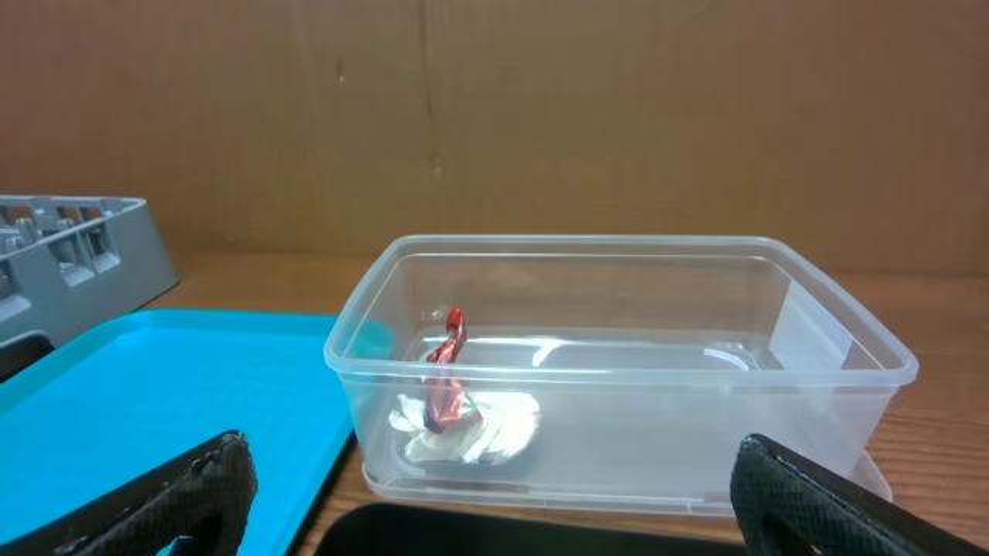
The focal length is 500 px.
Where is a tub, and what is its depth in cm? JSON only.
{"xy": [620, 309], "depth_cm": 44.2}
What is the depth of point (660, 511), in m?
0.297
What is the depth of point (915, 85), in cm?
49.9
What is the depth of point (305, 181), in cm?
63.6
